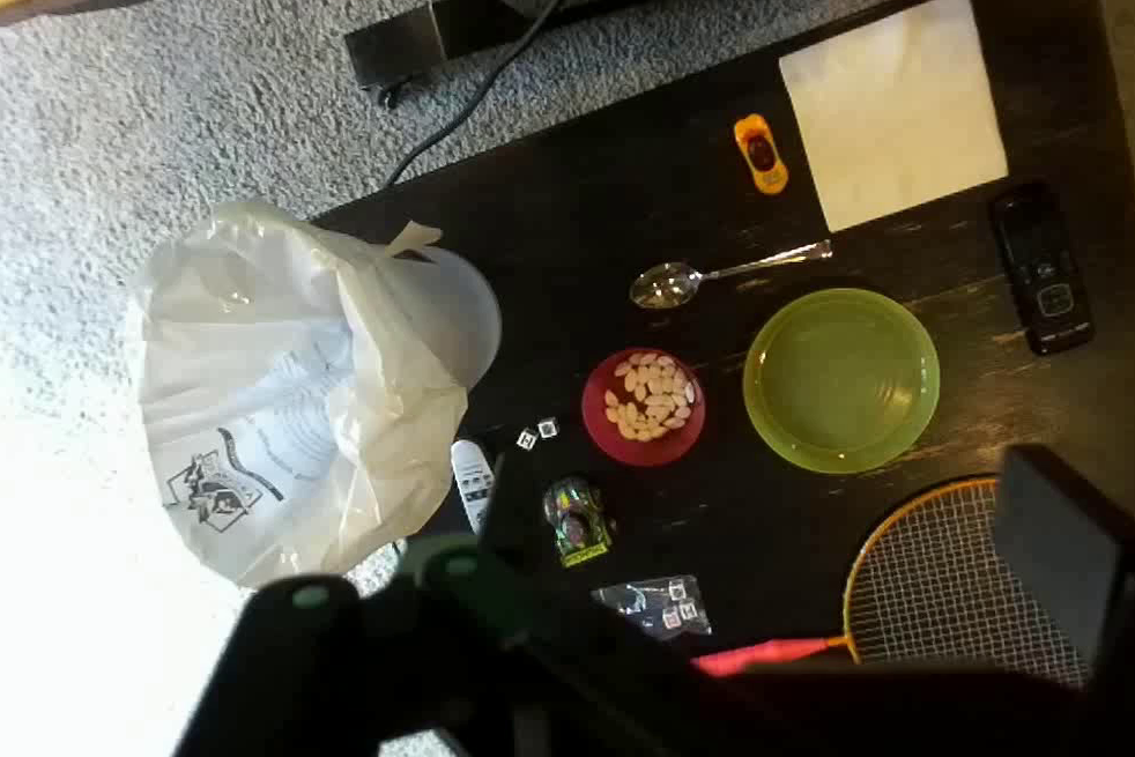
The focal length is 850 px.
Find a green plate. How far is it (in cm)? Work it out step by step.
Location: (842, 380)
Edge pixels: (742, 381), (940, 381)
Span in pixels = 940 − 742 = 198 px
True span ≈ 18.7 cm
Depth = focal length × true span ÷ span in pixels = 850 × 18.7 ÷ 198 = 80.3 cm
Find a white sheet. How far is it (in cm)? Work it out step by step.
Location: (895, 113)
Edge pixels: (801, 141), (988, 82)
Span in pixels = √((988 − 801)² + (141 − 82)²) = 196 px
True span ≈ 16.8 cm
Depth = focal length × true span ÷ span in pixels = 850 × 16.8 ÷ 196 = 72.9 cm
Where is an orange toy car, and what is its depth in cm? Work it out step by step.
Location: (761, 157)
Edge pixels: (744, 117), (778, 192)
Span in pixels = √((778 − 744)² + (192 − 117)²) = 82 px
True span ≈ 7.5 cm
Depth = focal length × true span ÷ span in pixels = 850 × 7.5 ÷ 82 = 77.7 cm
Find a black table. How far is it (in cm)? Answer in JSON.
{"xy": [578, 222], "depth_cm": 83.3}
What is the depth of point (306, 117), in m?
1.272
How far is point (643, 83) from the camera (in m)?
1.207
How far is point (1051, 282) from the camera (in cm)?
78.2
